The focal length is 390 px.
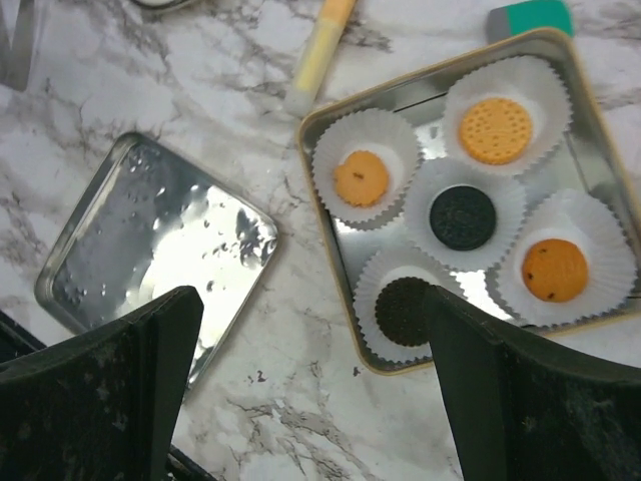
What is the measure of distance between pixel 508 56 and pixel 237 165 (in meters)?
0.221

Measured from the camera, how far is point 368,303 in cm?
28.8

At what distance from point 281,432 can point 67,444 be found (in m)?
0.264

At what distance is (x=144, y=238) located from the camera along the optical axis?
0.351 m

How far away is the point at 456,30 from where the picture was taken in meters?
0.307

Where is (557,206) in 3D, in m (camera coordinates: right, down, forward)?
(0.160, -0.025, 0.267)

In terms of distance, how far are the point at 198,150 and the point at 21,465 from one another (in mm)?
312

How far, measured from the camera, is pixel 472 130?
0.918 ft

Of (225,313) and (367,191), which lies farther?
(225,313)

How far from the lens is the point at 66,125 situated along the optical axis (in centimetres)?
38.0

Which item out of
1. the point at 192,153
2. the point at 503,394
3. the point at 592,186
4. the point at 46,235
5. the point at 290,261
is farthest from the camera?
the point at 46,235

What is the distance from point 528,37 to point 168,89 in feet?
0.967

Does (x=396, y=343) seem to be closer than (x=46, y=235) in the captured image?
Yes

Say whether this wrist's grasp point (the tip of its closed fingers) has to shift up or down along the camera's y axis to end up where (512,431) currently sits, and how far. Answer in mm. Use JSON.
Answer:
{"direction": "down", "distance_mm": 18}

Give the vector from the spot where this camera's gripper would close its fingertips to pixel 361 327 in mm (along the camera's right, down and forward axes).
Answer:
(32, 39, 126)

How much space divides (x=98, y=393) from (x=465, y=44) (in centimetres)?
33.1

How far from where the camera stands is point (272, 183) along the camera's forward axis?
33.0cm

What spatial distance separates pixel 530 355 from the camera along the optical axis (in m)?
0.077

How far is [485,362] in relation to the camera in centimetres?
9.1

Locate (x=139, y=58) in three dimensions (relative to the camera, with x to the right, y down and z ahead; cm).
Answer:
(-17.4, -17.5, 36.8)

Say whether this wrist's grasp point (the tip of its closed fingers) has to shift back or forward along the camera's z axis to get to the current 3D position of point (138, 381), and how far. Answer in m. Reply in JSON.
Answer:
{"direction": "back", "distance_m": 0.049}

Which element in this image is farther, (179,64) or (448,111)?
(179,64)

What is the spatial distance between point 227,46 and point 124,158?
0.459 ft

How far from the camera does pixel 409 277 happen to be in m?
0.289

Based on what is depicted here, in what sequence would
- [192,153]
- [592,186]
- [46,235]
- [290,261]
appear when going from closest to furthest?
[592,186]
[290,261]
[192,153]
[46,235]

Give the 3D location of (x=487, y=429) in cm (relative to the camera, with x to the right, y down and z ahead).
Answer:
(3.8, 4.3, 9.0)

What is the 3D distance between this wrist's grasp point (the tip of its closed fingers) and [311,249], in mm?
170
